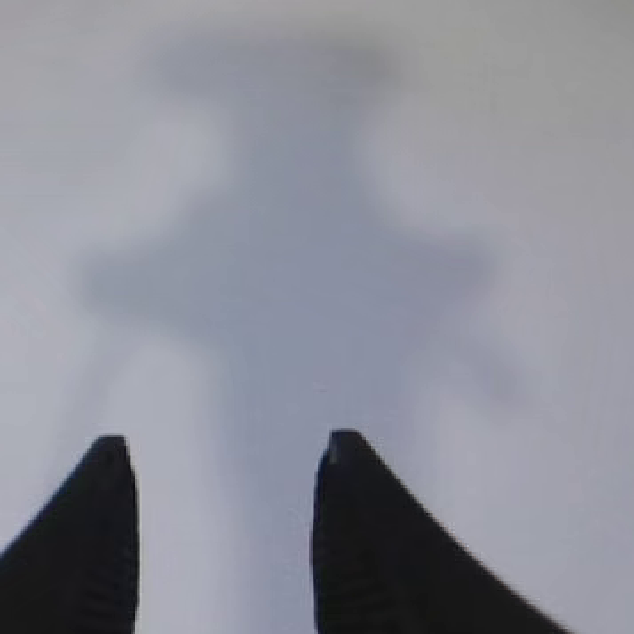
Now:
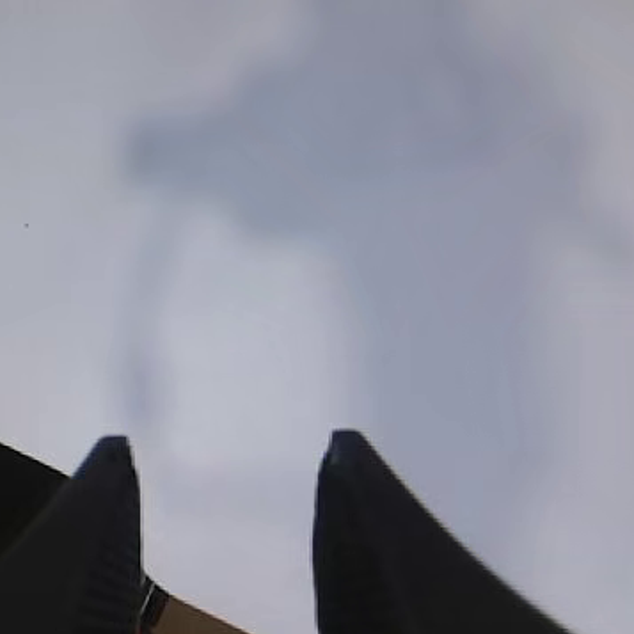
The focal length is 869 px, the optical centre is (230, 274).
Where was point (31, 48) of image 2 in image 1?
out of view
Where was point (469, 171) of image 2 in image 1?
[332, 294]
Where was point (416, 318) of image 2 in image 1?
[288, 426]
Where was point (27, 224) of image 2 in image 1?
out of view
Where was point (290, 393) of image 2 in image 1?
[172, 498]
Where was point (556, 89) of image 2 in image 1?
[403, 225]
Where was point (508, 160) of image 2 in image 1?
[365, 285]
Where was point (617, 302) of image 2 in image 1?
[462, 411]
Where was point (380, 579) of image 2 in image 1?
on the gripper
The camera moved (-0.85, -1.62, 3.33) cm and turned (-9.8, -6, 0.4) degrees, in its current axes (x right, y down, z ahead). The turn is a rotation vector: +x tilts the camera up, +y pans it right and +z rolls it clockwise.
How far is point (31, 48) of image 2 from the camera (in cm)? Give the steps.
Same point in image 1: out of view, so can't triangulate
Depth: about 33.7 cm
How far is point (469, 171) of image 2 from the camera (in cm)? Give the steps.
Same point in image 1: (332, 294)
Lens distortion: small
With the camera's turn undone = (332, 294) rotated by (9.8, 6, -0.4) degrees = (427, 142)
Parallax in x = 427 - 469 = -42 px
Pixels from centre = 427 - 230 = 197 px
Depth = (focal length * move right - pixels from centre * move ahead) / parallax = (869 * (-0.85) - 197 * 3.33) / (-42) = (-738.65 - 656.01) / (-42) = -1394.66 / (-42) = 33.2 cm
